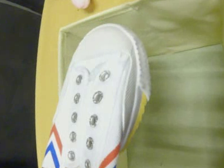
What depth would a depth sensor at the camera report for the white shoe at (95, 116)?
It's about 11.3 cm away.
What depth would a depth sensor at the camera report for the point at (9, 53)?
It's about 76.6 cm away.
What depth would a depth sensor at the camera report for the point at (2, 119)?
It's about 79.7 cm away.
What depth would a depth sensor at the camera report for the point at (184, 56)?
It's about 28.6 cm away.
